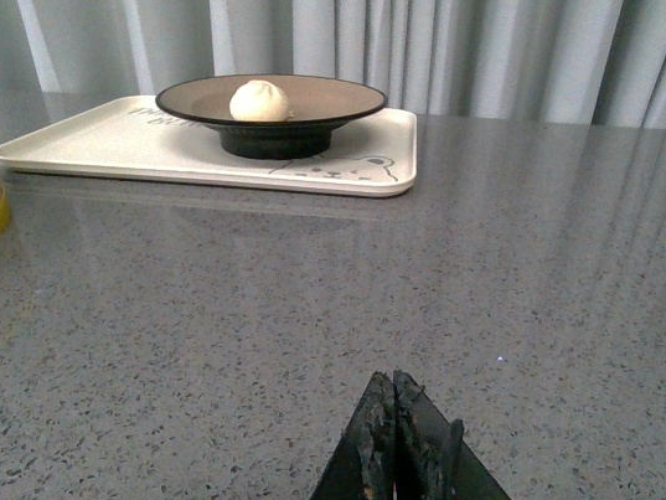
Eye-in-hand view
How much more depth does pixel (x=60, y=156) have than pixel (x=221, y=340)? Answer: 24.3 centimeters
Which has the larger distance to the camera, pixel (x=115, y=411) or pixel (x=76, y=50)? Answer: pixel (x=76, y=50)
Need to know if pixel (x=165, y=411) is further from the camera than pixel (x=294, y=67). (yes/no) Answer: no
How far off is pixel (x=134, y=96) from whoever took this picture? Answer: 74.7 centimeters
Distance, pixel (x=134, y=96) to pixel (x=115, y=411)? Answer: 65.9 centimeters
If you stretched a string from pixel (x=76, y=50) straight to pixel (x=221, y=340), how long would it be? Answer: 68.2 centimeters
